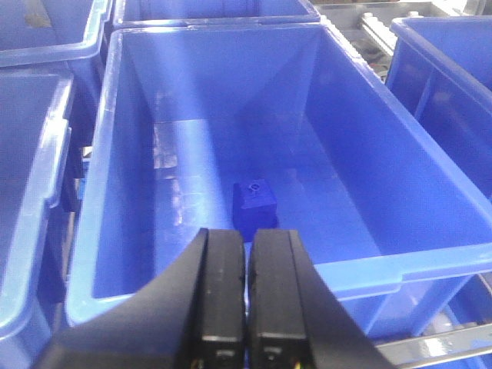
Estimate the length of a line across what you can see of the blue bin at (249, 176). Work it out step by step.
Real size ~ 35.6 cm
Edges: (89, 169), (475, 186)
Apparent size = sqrt((475 - 89)**2 + (186 - 169)**2) = 386 px
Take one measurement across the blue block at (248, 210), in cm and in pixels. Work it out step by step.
Real size ~ 5.6 cm
Edges: (233, 211), (276, 209)
Apparent size = sqrt((276 - 233)**2 + (211 - 209)**2) = 43 px
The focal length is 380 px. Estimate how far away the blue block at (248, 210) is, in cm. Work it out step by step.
Distance from the camera = focal length * real size / apparent size = 380 * 5.6 / 43 = 49.5 cm
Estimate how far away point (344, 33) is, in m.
1.154
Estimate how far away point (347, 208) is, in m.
0.543
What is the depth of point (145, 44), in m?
0.596
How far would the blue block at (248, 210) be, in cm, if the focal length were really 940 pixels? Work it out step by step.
Distance from the camera = focal length * real size / apparent size = 940 * 5.6 / 43 = 122.4 cm
